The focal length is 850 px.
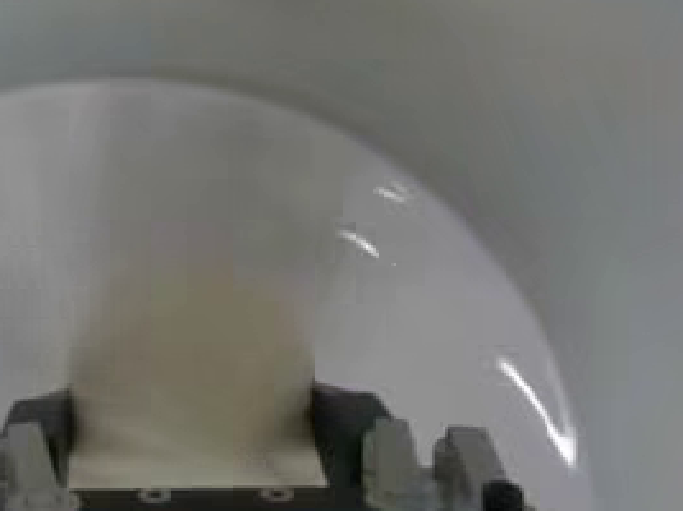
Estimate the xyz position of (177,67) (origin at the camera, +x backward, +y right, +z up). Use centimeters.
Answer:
(-25.3, -5.0, 5.8)

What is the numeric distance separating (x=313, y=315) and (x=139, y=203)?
0.067 m

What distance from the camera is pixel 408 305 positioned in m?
0.273

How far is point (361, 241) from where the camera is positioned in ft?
0.863

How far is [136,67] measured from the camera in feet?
0.813

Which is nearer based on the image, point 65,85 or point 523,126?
point 65,85

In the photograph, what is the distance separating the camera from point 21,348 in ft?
0.757

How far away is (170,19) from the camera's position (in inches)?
9.89

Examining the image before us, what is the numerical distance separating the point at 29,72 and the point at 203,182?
61 mm

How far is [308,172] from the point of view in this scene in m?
0.250

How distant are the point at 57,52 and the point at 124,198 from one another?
0.050 m

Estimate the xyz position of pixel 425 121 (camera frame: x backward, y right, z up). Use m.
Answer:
(-0.292, 0.027, 0.045)

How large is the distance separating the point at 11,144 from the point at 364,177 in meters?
0.104

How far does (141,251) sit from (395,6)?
4.71 inches

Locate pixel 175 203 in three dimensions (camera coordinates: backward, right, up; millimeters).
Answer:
(-238, -48, 15)

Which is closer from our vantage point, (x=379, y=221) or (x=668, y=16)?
(x=379, y=221)

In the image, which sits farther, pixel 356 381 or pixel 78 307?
pixel 356 381

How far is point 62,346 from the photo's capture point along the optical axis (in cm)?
23.6

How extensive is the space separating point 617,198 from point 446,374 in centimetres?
9.9

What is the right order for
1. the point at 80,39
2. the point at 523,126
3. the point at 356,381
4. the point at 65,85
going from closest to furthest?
the point at 65,85
the point at 80,39
the point at 356,381
the point at 523,126

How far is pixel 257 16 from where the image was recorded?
0.264 meters

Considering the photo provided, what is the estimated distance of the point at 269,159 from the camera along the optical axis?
0.244 metres

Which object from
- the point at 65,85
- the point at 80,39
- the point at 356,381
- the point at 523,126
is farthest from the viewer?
the point at 523,126
